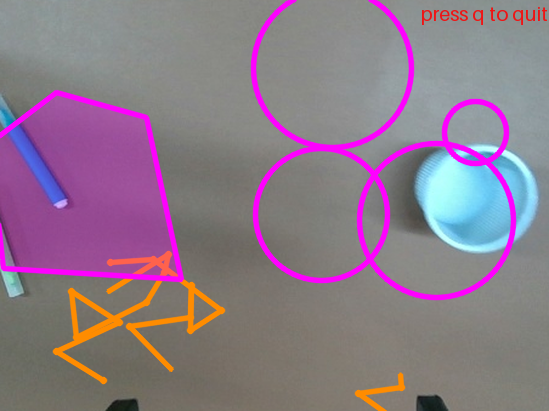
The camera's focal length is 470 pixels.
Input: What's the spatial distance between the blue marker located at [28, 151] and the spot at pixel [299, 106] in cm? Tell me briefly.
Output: Looks like 28.7 centimetres.
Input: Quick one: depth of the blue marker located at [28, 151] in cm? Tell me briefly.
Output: Maybe 51.3 centimetres.
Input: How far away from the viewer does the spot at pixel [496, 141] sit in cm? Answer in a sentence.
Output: The depth is 45.3 centimetres.
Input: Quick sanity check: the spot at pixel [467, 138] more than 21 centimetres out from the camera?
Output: Yes.
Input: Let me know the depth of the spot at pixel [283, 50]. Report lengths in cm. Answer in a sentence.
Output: That's 47.1 centimetres.
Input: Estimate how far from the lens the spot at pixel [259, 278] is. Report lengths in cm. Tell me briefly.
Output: Around 51.6 centimetres.
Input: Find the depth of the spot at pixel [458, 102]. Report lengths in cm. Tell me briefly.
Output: Approximately 45.3 centimetres.
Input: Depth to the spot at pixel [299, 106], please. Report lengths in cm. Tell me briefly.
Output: 47.8 centimetres, roughly.
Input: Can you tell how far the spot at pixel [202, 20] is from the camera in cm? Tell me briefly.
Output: Roughly 47.9 centimetres from the viewpoint.
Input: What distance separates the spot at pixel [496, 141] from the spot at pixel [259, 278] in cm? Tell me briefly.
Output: roughly 28.3 centimetres
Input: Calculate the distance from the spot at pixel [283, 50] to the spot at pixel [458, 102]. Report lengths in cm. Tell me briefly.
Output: Around 17.9 centimetres.
